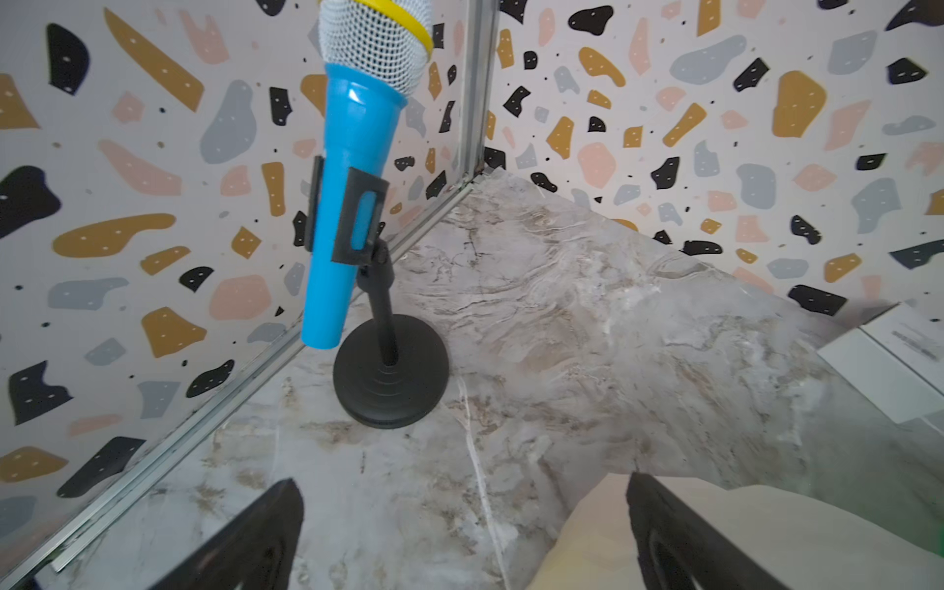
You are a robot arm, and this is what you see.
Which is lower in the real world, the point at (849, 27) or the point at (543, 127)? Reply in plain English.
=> It's the point at (543, 127).
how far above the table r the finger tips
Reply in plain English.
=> The tips are 20.8 centimetres up.
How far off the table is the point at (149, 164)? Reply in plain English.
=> Its height is 16.8 centimetres.
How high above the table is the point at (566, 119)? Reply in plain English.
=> Its height is 9.6 centimetres.
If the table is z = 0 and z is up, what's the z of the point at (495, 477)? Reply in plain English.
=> It's 0.0 centimetres up.
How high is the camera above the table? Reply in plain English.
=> The camera is at 31.4 centimetres.
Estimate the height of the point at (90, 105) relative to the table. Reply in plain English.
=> It's 20.7 centimetres up.
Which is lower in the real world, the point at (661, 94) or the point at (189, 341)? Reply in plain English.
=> It's the point at (189, 341).
